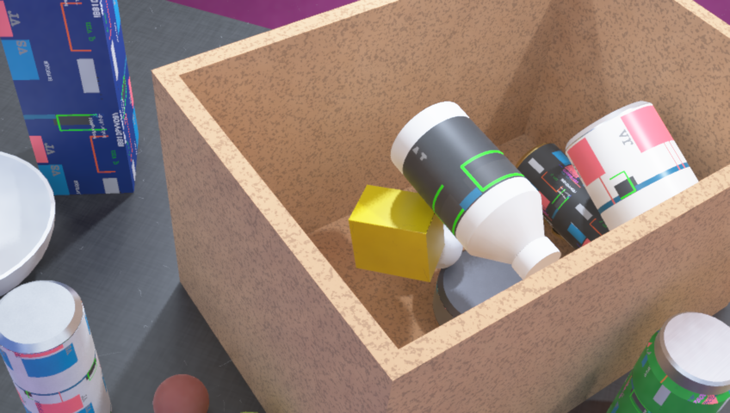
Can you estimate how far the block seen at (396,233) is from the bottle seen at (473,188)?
77 mm

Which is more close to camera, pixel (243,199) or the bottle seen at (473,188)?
Pixel (243,199)

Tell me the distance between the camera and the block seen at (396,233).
607 mm

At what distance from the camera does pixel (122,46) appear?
718 mm

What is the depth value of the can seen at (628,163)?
622 mm

